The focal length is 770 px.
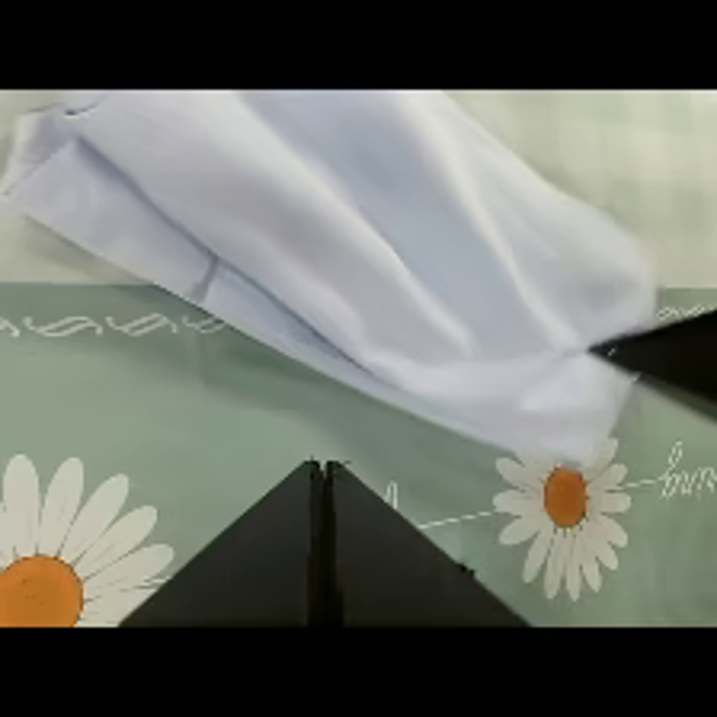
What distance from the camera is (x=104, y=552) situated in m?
0.33

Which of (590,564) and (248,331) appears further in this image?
(590,564)

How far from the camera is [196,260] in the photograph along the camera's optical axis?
1.212 ft

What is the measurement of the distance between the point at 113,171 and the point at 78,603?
192mm

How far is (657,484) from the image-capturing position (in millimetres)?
530

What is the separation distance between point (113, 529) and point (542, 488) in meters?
0.26

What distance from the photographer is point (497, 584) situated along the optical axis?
444mm

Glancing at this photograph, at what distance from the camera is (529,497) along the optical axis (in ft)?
1.52

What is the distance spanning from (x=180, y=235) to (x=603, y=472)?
1.024 feet

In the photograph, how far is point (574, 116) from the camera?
530 mm

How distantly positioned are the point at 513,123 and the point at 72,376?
1.067 ft

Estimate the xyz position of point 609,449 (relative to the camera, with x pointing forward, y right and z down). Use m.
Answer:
(0.508, 0.182, 0.052)

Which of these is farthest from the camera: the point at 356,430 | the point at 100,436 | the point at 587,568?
the point at 587,568

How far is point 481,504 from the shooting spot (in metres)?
0.44

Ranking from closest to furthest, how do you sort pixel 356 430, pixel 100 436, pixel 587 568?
pixel 100 436
pixel 356 430
pixel 587 568

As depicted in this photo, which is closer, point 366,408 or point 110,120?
point 110,120

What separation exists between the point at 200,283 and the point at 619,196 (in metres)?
0.33

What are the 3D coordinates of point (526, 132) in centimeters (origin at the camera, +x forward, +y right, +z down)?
(50.2, 12.6, -15.6)

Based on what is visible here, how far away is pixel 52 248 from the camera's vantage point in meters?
0.33

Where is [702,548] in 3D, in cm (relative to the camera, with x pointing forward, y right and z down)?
(54.8, 26.3, 12.7)

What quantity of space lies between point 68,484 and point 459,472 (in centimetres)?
21.6

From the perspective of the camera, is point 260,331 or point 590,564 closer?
point 260,331

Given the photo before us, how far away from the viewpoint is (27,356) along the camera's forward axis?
0.32 meters
